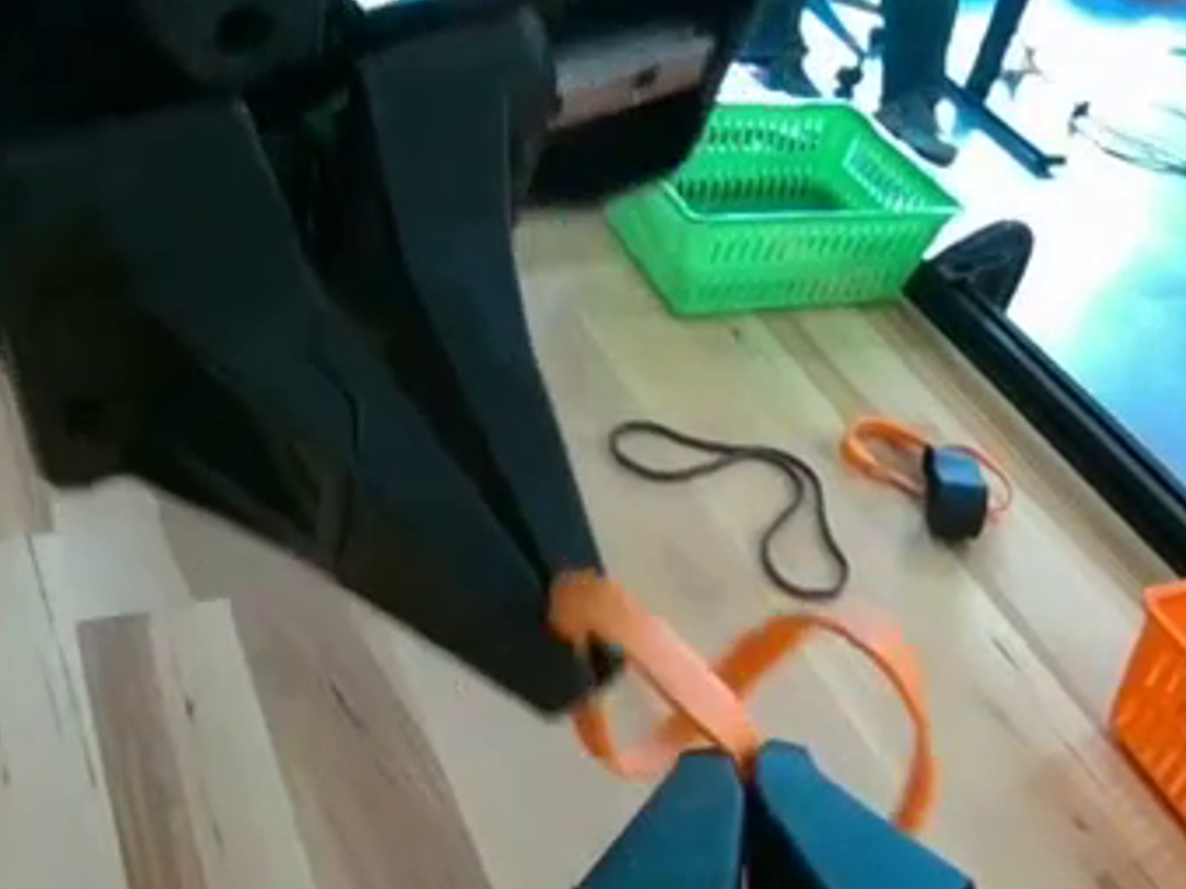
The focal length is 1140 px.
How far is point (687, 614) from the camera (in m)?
0.395
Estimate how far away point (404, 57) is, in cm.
13.1
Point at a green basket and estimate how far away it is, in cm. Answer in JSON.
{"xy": [799, 218], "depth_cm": 49.7}
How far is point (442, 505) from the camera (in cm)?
12.8
